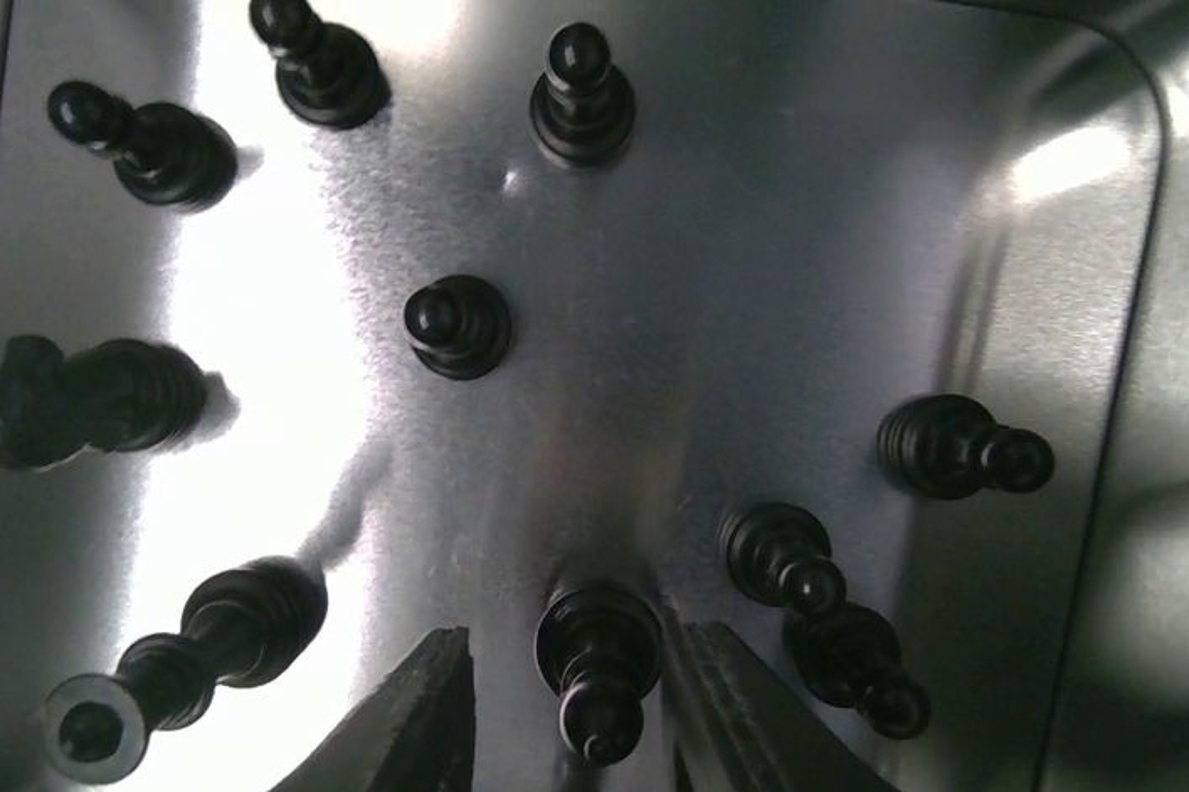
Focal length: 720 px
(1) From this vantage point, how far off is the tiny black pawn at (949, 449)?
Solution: Estimated at 99 mm.
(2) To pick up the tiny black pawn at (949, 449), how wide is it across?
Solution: Best guess: 14 mm.
